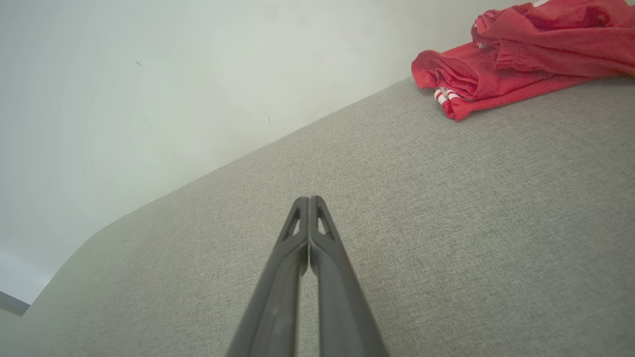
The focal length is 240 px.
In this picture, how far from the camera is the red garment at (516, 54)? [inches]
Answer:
I'd say 9.0 in.
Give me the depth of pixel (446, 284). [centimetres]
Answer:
Around 15.6 cm.
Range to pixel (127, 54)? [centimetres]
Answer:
51.4 cm, roughly.
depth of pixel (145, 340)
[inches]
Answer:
Approximately 9.0 in.
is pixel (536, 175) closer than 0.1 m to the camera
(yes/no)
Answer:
no
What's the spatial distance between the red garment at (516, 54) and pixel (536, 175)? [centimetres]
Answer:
I'd say 13.8 cm.
